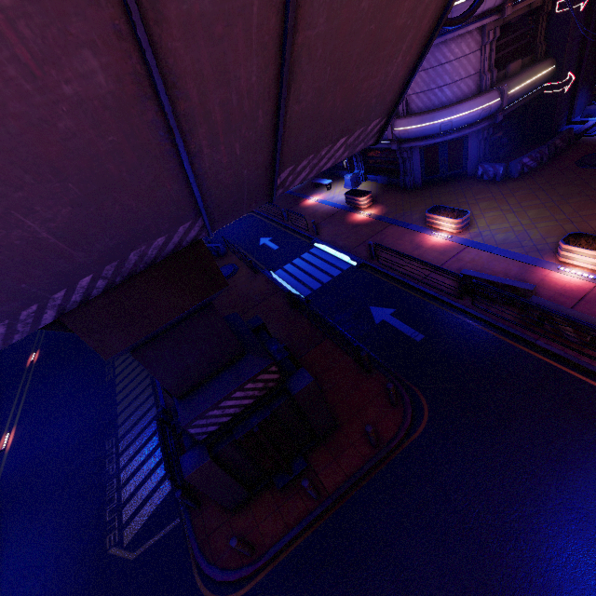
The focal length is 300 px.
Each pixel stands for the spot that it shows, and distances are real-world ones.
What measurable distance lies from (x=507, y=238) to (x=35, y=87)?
16692 mm

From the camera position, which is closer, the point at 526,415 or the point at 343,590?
the point at 343,590

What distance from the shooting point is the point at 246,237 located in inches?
960

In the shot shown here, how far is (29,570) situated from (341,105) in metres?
16.0

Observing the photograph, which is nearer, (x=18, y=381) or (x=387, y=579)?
(x=387, y=579)

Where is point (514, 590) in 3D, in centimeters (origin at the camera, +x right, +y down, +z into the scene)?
(449, 608, 618)

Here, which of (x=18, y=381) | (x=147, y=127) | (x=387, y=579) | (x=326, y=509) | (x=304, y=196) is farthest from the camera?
(x=304, y=196)

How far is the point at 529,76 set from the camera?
16.9 m

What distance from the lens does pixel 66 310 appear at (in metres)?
4.96

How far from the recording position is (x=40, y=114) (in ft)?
7.77

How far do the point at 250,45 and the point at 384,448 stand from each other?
9.63 meters

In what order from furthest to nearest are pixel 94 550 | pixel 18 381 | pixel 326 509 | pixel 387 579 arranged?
pixel 18 381, pixel 94 550, pixel 326 509, pixel 387 579

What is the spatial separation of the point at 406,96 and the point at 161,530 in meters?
23.4

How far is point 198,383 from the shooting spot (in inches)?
294

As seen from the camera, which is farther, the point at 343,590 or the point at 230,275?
the point at 230,275

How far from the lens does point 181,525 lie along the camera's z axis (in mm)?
9242

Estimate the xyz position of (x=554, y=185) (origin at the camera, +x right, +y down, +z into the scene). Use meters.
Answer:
(13.70, -5.99, 15.91)

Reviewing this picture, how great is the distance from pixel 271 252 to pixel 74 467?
1526 cm

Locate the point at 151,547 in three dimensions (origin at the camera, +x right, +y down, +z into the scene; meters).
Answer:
(-4.46, 7.57, 9.05)

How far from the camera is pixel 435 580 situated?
6648 millimetres

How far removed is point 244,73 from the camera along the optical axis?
317 cm

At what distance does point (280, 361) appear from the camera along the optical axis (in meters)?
9.30

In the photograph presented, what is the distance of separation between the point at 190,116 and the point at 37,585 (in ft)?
46.8
